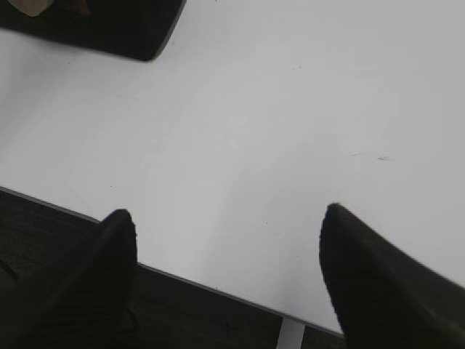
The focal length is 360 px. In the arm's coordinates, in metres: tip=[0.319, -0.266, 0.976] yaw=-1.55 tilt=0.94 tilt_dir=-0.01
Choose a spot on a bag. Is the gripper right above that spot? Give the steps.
Bag: at (115, 25)
Spot straight below the gripper: (217, 309)
Gap right in the image: about -0.114 m
Gap up in the image: about 0.287 m
Image right, in the arm's axes = (cos(yaw), sin(yaw)) = (cos(-1.55), sin(-1.55)) = (0.021, -1.000)
Image up, in the arm's axes = (-sin(yaw), cos(yaw)) = (1.000, 0.021)
Move = gap right * image right + gap up * image up = -0.114 * (0.021, -1.000) + 0.287 * (1.000, 0.021) = (0.285, 0.120) m
Goal = tip + move = (0.319, -0.266) + (0.285, 0.120) = (0.604, -0.146) m
Distance to move = sqrt(0.285^2 + 0.120^2) = 0.309 m
Lined up (within 0.02 m)? 0.309 >= 0.02, so no
